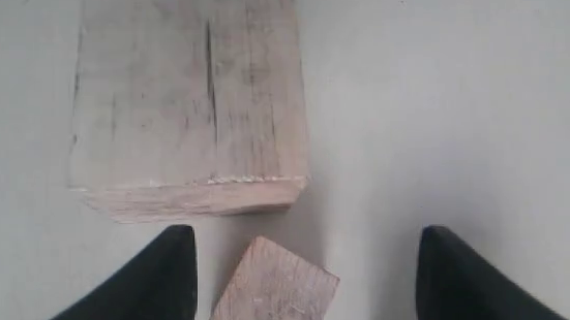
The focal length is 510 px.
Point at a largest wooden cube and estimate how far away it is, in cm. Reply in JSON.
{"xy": [188, 120], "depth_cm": 17.2}
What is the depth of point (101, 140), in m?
0.166
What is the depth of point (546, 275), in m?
0.262
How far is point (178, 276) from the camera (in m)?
0.103
